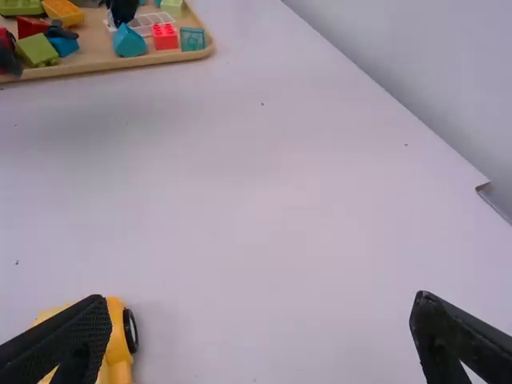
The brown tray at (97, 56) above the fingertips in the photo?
Yes.
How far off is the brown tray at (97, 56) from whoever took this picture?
16.3 inches.
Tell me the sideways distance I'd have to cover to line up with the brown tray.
Left 8.5 inches.
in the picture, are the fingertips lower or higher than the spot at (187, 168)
Lower.
